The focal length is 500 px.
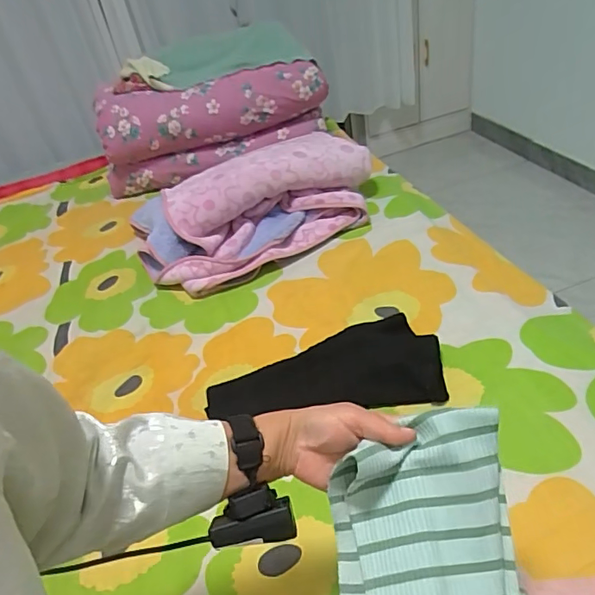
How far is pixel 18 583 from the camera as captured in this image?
0.704ft

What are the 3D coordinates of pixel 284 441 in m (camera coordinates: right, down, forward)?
(-0.012, 0.125, 0.432)

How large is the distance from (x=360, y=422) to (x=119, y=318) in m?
0.736

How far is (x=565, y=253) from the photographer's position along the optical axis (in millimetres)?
1722

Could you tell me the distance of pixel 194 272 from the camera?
1028mm

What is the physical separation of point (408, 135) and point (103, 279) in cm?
176.3

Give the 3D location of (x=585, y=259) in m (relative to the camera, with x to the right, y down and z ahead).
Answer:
(0.982, -0.131, 1.689)

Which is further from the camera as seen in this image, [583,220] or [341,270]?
[583,220]

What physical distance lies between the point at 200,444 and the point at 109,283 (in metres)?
0.816

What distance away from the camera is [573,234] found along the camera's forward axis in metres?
1.785

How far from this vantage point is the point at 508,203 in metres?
1.925

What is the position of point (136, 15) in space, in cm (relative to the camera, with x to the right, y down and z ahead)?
(-63.8, -111.7, 196.9)

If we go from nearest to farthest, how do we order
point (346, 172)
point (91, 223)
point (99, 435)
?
point (99, 435), point (346, 172), point (91, 223)

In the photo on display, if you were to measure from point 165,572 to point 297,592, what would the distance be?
16.3 centimetres

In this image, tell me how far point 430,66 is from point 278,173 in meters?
1.678

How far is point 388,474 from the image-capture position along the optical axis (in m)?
0.431

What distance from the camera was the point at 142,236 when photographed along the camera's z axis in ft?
4.124

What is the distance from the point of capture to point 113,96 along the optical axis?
4.459 feet

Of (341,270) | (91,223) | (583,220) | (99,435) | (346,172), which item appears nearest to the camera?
(99,435)

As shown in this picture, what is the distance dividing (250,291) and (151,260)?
0.249 m

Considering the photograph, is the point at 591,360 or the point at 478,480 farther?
the point at 591,360

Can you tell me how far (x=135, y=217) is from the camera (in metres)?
1.225

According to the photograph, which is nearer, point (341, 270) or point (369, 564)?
point (369, 564)
